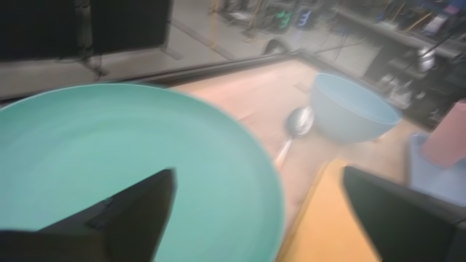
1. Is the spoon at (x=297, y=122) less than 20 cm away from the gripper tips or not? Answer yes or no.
No.
